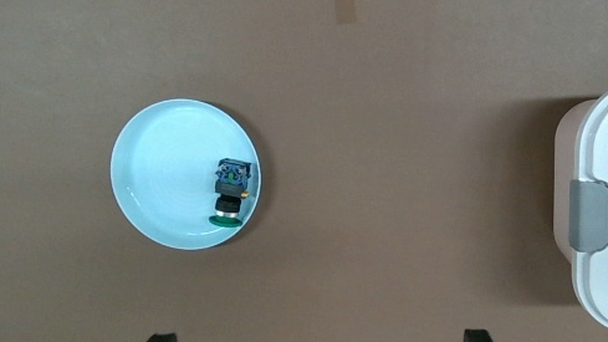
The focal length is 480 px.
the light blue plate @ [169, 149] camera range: 59.6 centimeters
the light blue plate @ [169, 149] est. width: 18.5 centimeters
